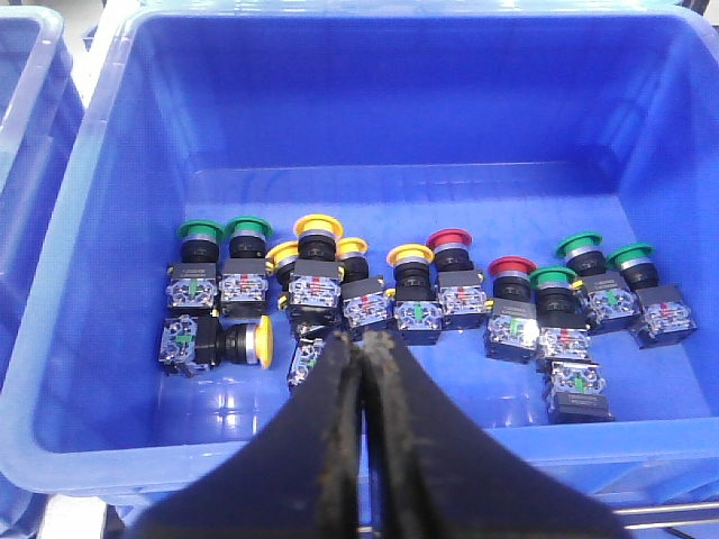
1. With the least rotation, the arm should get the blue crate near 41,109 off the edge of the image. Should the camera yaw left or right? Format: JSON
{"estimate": "right"}
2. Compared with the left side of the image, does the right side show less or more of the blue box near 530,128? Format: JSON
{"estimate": "more"}
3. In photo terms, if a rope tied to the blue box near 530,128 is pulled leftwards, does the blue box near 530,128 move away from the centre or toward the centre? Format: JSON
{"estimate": "toward the centre"}
